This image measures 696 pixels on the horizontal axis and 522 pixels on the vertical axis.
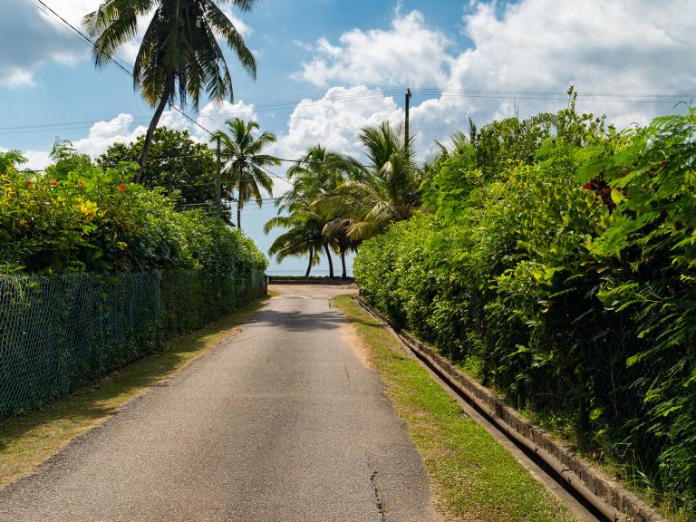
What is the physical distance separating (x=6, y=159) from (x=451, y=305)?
6.97 metres

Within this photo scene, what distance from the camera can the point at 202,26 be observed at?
2237cm

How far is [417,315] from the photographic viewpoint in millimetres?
12667

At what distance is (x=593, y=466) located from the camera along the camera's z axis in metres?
4.65

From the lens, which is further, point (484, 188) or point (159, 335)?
point (159, 335)

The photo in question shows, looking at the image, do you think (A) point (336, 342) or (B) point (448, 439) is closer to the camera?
(B) point (448, 439)

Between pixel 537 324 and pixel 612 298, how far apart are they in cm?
122

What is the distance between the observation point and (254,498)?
4.35m

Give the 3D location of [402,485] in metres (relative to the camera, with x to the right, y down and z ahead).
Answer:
(0.43, 1.75, 4.71)

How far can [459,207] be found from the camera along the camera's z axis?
32.2 ft

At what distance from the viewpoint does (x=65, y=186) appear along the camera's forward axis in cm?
868

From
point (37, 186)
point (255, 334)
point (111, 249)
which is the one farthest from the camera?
point (255, 334)

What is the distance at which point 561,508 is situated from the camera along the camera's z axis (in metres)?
4.22

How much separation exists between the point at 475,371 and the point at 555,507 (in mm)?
4203

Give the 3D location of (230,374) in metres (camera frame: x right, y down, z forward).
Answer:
(-1.85, 1.79, 9.49)

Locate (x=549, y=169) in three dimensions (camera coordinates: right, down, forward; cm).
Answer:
(197, -89, 594)

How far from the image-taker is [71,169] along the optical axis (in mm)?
10591

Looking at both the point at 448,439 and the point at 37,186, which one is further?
the point at 37,186

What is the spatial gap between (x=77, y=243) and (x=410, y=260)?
6.62m

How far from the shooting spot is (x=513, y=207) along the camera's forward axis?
633 centimetres

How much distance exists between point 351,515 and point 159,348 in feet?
28.8

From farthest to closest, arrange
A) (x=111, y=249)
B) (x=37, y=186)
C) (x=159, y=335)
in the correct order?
1. (x=159, y=335)
2. (x=111, y=249)
3. (x=37, y=186)

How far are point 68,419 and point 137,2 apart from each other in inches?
717
